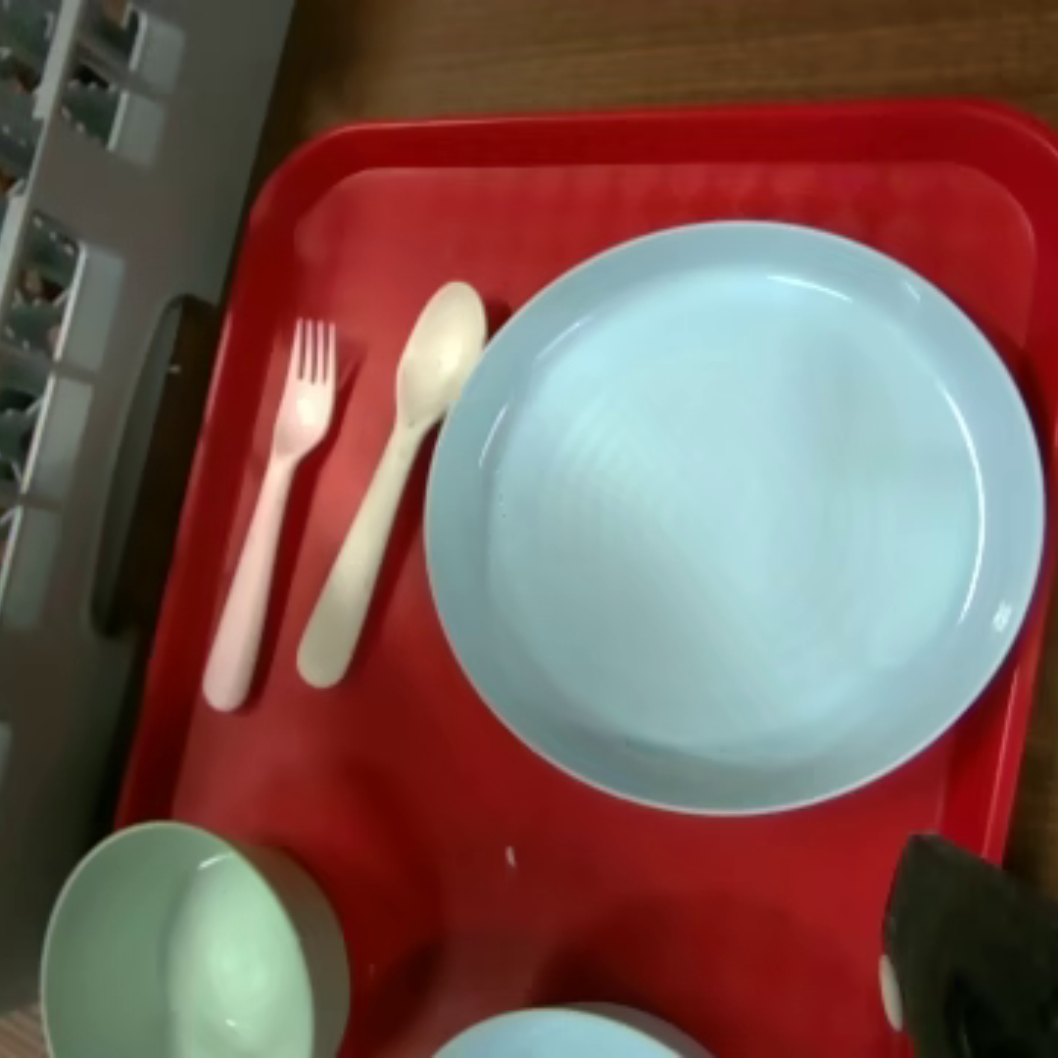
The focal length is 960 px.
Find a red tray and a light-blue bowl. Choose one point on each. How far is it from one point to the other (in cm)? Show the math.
Red tray: at (527, 894), depth ≈ 31.9 cm
Light-blue bowl: at (736, 504), depth ≈ 30.1 cm
Gap in the image plane ≈ 14.6 cm
Depth gap = 31.9 - 30.1 = 1.8 cm
Total distance = sqrt(gap in the image plane^2 + depth gap^2) = sqrt(14.6^2 + 1.8^2) = 14.7 cm
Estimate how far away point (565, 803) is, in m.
0.318
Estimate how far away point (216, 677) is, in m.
0.379
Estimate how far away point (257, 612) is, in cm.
37.5
